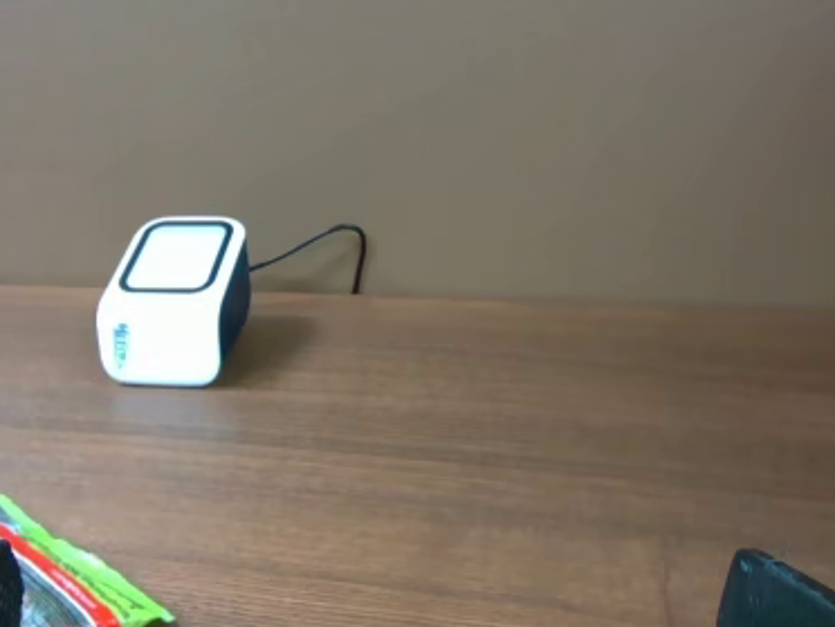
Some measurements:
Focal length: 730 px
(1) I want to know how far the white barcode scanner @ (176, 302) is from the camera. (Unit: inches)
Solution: 19.6 in, roughly.
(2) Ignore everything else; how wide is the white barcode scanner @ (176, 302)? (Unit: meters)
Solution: Approximately 0.105 m.
